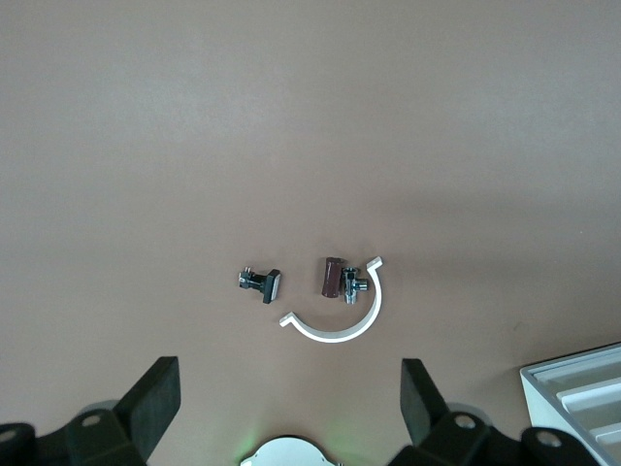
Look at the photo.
In the left-right direction, the brown cylinder located at <333, 262> is displaced from the claw by 41 mm to the right.
Counting only the direction the gripper points, the brown cylinder located at <333, 262> is ahead of the jaw tips by 436 mm.
